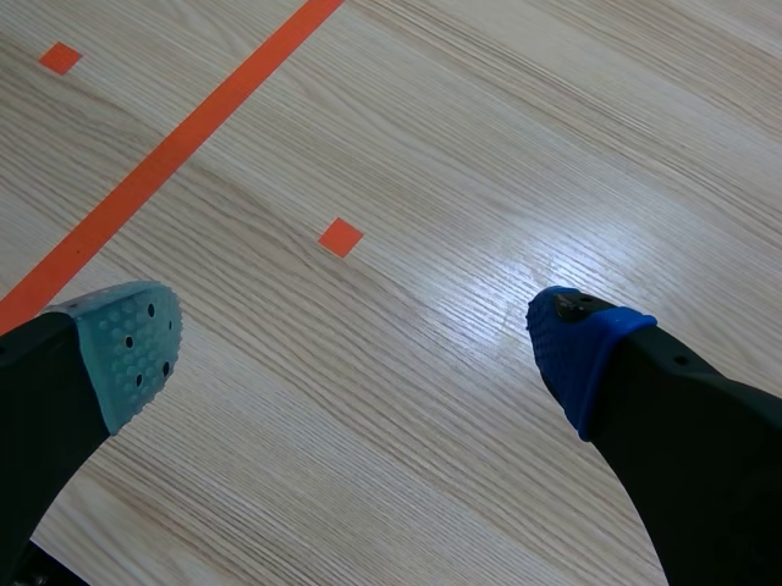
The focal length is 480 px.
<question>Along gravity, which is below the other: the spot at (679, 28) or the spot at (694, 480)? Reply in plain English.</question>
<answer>It's the spot at (679, 28).</answer>
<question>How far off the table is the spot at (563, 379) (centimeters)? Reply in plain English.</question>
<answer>Its height is 16.2 centimetres.</answer>
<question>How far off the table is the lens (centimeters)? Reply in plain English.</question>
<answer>It's 26.4 centimetres up.</answer>
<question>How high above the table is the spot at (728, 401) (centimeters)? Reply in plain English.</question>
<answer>It's 20.2 centimetres up.</answer>
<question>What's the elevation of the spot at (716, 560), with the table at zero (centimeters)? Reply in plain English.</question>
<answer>Its height is 19.2 centimetres.</answer>
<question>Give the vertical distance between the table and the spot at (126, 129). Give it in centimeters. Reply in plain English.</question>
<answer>It's 0.0 centimetres up.</answer>
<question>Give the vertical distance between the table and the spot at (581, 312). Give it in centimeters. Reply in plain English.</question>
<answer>Its height is 17.5 centimetres.</answer>
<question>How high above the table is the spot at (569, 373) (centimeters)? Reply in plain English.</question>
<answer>Its height is 16.5 centimetres.</answer>
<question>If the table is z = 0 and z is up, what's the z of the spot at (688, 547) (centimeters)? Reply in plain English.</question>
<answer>Its height is 18.6 centimetres.</answer>
